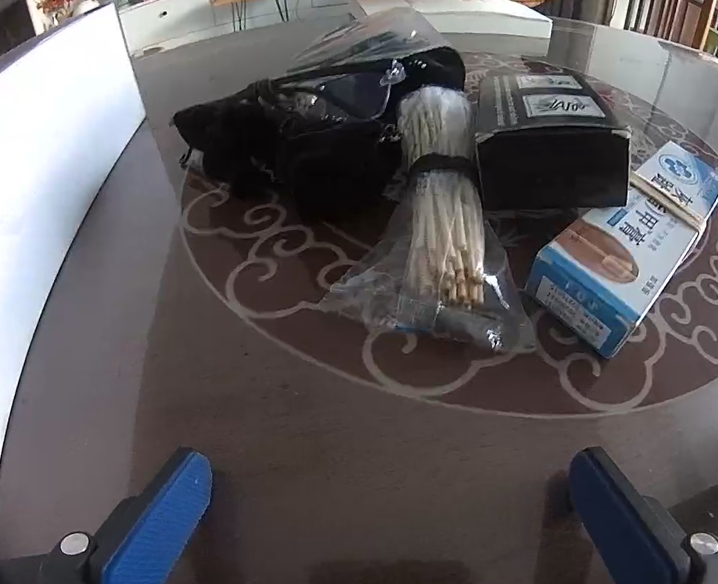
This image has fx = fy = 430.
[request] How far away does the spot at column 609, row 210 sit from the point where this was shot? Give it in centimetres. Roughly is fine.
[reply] Around 14 centimetres.
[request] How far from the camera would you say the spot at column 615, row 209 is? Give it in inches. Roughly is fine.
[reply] Around 6 inches.
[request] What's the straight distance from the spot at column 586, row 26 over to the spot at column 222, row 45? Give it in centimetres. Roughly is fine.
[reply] Around 47 centimetres.
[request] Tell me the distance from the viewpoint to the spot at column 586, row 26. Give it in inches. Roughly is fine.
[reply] Around 18 inches.
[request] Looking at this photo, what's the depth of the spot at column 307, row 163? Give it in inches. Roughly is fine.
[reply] Around 6 inches.
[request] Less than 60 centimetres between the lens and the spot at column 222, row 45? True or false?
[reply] True.
